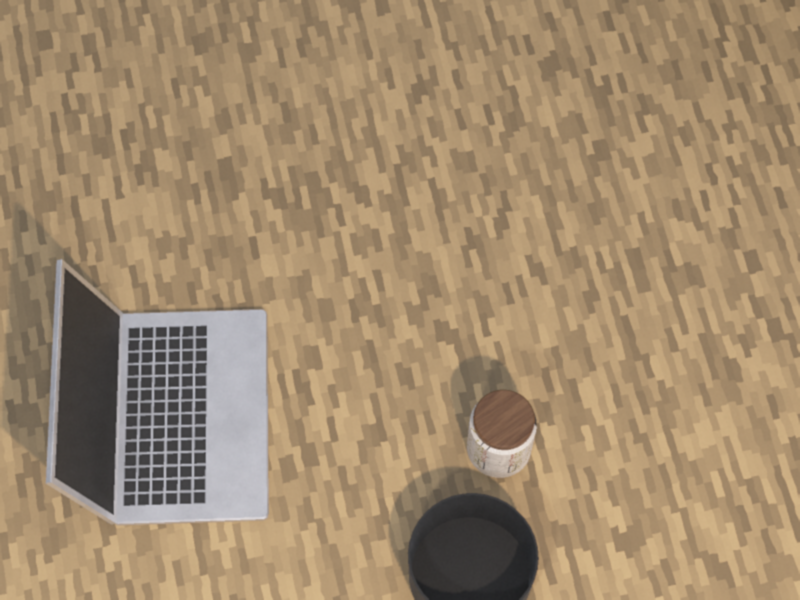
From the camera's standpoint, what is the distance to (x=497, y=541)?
235.6 cm

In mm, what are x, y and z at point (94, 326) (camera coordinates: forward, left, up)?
(2381, 418, -36)

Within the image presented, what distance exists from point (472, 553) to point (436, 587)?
0.223 ft

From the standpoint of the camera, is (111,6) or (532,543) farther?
(111,6)

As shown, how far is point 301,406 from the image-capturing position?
2.438m

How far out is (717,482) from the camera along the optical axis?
239.7cm

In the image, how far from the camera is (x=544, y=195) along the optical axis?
2578mm

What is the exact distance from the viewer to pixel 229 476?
238.2 cm

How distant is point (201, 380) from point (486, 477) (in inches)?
16.56

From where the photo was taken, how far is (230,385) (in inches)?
95.94

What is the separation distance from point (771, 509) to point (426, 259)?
603 mm

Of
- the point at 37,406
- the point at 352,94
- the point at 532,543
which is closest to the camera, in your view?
the point at 532,543

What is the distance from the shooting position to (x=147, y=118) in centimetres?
262.6

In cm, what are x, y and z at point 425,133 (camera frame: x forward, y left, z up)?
(261.9, -3.8, 25.1)

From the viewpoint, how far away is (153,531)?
236.2 centimetres

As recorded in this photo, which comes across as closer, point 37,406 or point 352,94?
point 37,406

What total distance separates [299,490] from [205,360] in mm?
232
